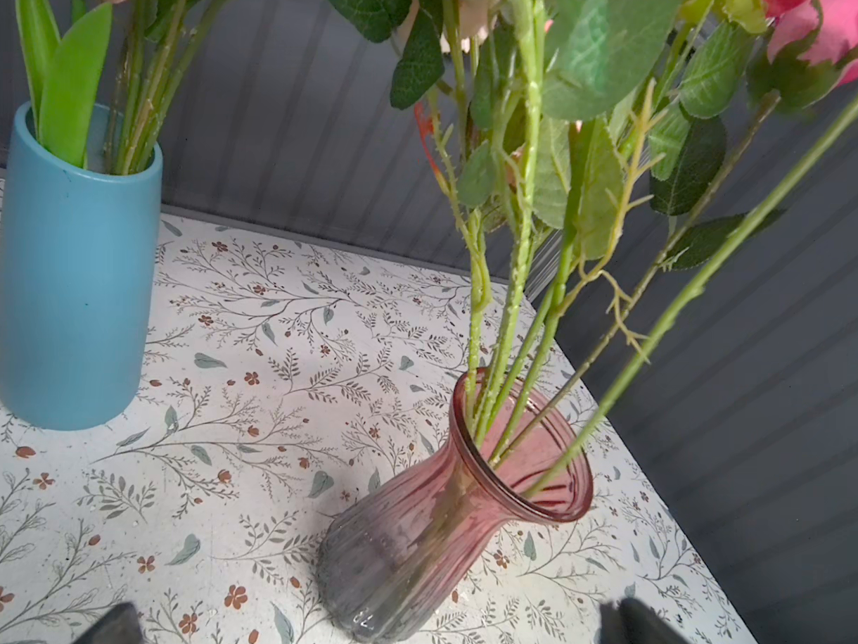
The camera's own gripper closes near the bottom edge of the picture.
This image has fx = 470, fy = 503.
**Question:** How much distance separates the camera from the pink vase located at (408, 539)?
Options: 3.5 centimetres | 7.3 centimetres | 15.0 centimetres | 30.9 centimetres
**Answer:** 30.9 centimetres

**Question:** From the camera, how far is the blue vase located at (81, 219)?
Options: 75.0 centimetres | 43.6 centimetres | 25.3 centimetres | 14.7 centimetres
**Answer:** 25.3 centimetres

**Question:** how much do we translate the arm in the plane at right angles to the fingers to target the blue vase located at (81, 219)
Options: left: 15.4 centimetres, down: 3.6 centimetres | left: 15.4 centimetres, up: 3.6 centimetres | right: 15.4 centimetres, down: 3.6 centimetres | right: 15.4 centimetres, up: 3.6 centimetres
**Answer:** left: 15.4 centimetres, up: 3.6 centimetres

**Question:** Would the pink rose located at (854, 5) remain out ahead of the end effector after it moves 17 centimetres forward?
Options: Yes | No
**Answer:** Yes

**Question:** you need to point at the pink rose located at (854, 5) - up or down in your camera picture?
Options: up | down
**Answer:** up

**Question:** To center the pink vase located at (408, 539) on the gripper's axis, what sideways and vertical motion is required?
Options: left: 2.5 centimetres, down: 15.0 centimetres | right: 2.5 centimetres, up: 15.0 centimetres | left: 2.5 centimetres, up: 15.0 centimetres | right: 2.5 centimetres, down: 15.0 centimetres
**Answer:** right: 2.5 centimetres, down: 15.0 centimetres

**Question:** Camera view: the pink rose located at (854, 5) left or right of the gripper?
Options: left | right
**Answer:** right

